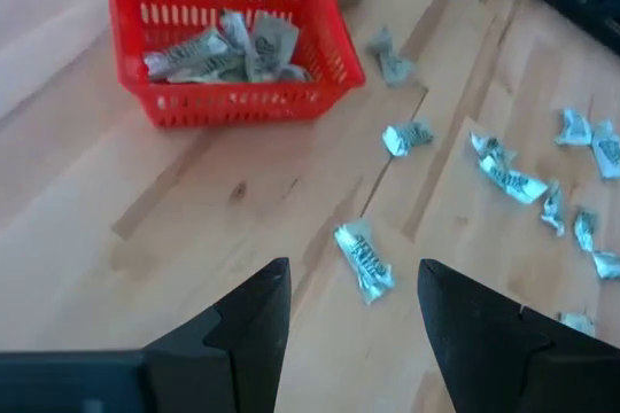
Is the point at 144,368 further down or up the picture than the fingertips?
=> Down.
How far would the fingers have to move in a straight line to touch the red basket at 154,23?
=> Roughly 268 millimeters.
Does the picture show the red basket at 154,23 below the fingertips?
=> No.
